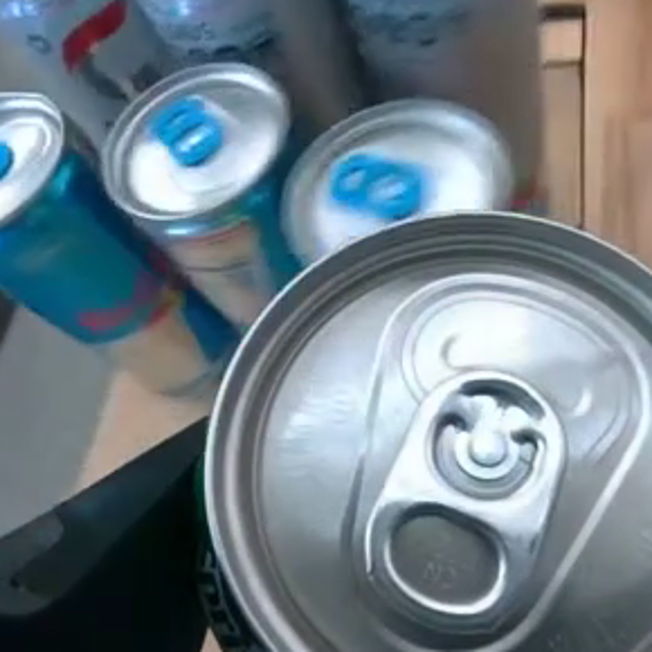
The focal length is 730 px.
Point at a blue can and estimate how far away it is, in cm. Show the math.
Position in the image: (201, 140)
Endpoints: (160, 243), (289, 117)
Span in the image = √((289 - 160)² + (243 - 117)²) = 180 px
Real span ≈ 4.7 cm
Distance from the camera = focal length · real span / span in the image = 730 · 4.7 / 180 = 19.1 cm
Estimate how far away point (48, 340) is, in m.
1.59
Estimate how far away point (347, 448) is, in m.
0.08
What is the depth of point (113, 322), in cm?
24.4
